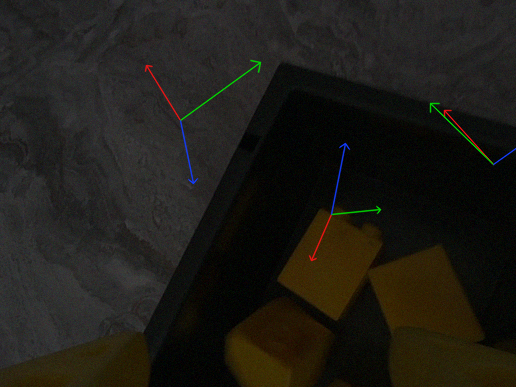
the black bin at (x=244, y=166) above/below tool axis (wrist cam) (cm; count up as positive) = 2.5
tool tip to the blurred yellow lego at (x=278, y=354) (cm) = 6.3
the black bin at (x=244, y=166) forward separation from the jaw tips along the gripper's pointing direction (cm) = 6.3
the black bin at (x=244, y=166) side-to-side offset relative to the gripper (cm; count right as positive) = -0.8
